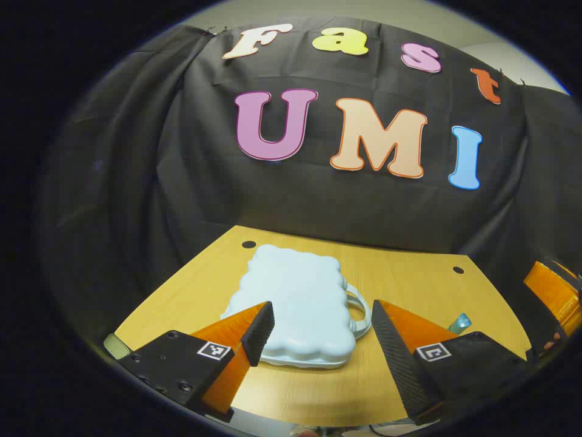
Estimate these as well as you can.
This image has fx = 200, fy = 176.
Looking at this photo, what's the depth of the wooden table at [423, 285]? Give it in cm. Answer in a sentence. The camera sees the wooden table at [423, 285] at a depth of 46.6 centimeters.
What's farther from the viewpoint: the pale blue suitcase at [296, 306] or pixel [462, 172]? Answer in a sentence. Between the pale blue suitcase at [296, 306] and pixel [462, 172], the greater distance from the camera belongs to pixel [462, 172].
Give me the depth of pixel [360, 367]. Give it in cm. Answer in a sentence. Seen from the camera, pixel [360, 367] lies at a depth of 24.7 centimeters.
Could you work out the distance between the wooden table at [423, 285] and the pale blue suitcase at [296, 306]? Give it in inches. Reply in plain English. Straight-line distance, the wooden table at [423, 285] to the pale blue suitcase at [296, 306]: 17.7 inches.
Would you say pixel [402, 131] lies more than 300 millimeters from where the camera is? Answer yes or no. yes
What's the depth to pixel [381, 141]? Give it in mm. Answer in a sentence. Measured from the camera, pixel [381, 141] is 551 millimeters away.
